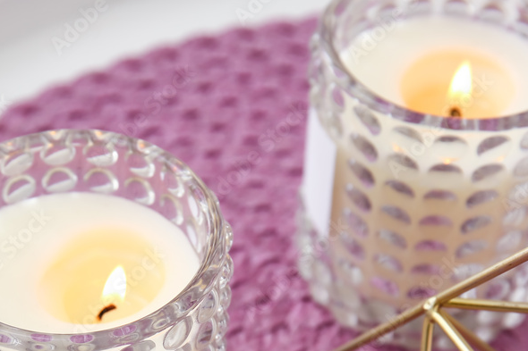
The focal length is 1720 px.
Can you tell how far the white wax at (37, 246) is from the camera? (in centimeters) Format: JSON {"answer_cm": 42.4}
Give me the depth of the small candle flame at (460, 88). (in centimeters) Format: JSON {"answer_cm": 46.6}
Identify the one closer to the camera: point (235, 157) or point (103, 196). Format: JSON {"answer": "point (103, 196)"}
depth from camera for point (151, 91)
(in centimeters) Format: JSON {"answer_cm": 54.0}
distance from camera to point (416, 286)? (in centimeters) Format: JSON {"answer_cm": 47.8}
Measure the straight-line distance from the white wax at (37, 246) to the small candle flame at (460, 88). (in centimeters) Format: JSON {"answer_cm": 12.6}
